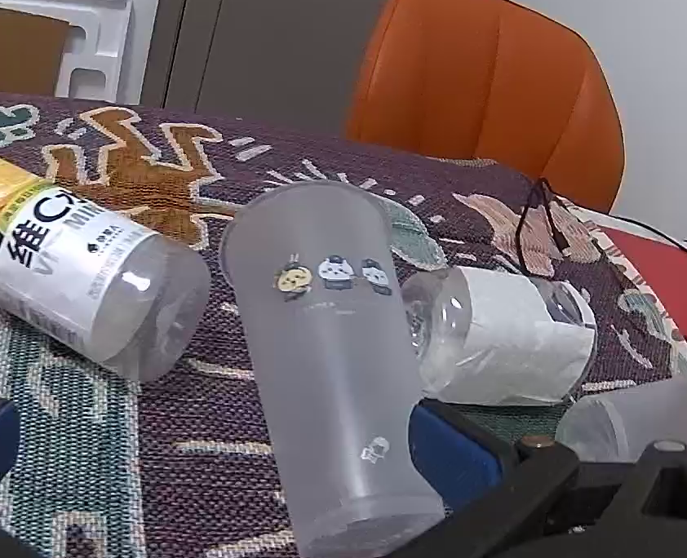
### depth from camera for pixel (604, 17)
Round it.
118 cm

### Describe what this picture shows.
A robot gripper is close to a frosted cup with small cartoon characters, lying among clear plastic containers on a colorful patterned cloth, with an orange chair behind.

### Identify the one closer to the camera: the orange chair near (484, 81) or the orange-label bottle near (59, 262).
the orange-label bottle

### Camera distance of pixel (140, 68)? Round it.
153 cm

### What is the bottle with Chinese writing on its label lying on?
A patterned woven cloth

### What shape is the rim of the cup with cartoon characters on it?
Round

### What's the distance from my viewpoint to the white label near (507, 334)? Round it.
28 cm

